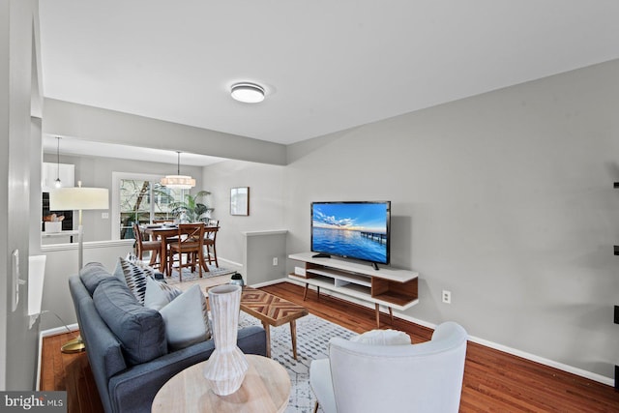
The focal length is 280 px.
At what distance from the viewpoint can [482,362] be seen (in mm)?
2383

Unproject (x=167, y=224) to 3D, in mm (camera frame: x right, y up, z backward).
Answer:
(-2875, -373, -5762)

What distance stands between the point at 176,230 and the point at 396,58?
15.1 feet

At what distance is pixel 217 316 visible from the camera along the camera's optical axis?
3.82ft

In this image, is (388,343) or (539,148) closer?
(388,343)

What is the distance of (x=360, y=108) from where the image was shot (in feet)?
10.1

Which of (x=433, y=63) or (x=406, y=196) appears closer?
(x=433, y=63)

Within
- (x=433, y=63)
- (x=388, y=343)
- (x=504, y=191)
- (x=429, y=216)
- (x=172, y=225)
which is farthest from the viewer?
(x=172, y=225)

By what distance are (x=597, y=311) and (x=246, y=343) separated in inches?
100

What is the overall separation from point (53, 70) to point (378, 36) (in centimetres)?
247

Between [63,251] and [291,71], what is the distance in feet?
9.64

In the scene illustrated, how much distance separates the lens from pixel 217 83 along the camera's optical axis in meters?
2.48

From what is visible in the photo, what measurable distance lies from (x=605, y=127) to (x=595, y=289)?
1202 millimetres

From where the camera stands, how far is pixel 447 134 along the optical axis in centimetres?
290

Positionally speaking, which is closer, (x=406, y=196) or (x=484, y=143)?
(x=484, y=143)

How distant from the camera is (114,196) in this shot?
631 cm

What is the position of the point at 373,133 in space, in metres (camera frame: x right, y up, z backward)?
(0.80, 0.90, -3.54)

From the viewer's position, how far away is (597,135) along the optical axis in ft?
6.95

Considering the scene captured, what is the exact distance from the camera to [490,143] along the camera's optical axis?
2.61 m

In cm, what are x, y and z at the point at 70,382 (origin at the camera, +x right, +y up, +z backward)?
(-178, -131, -211)

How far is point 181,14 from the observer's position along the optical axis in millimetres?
1614

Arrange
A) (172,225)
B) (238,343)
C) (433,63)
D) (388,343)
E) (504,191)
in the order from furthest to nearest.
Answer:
(172,225)
(504,191)
(433,63)
(238,343)
(388,343)

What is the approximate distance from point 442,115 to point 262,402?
9.63 feet
